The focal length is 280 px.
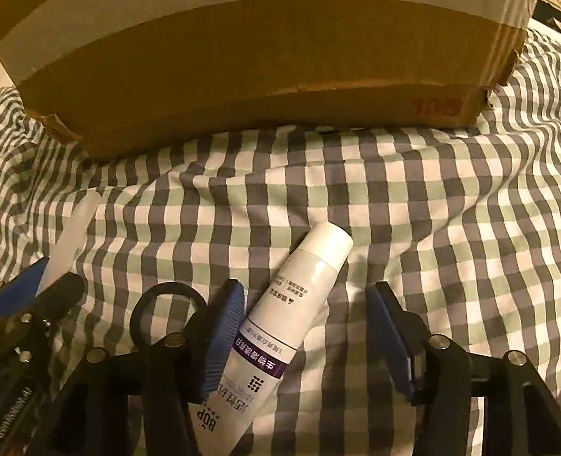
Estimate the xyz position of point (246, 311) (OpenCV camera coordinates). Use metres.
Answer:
(-0.015, 0.036, 0.116)

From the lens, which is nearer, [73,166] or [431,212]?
[431,212]

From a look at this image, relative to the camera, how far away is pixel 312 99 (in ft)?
0.389

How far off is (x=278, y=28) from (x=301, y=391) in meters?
0.140

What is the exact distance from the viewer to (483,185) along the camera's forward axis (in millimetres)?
110

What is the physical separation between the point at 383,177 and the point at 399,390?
0.092 meters

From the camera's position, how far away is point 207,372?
0.072 m

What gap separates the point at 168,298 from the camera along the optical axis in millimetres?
123

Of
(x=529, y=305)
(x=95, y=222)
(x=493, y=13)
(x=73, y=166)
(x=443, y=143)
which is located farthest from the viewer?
(x=73, y=166)

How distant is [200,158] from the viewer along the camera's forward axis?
0.485 feet

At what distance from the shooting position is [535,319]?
0.282 feet

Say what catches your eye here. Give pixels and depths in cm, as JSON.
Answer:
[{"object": "box", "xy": [261, 45], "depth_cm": 9.0}, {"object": "white tube", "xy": [281, 332], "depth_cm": 9.8}, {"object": "comb", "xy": [73, 233], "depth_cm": 14.5}]

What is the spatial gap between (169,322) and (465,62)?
0.592 feet

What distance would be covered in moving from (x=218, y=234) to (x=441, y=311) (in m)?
0.107

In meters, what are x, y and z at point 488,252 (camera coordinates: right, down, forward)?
(0.100, 0.013, 0.109)

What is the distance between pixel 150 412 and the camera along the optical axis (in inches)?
2.01

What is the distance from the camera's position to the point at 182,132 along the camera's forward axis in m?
0.141

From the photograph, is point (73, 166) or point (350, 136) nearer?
point (350, 136)
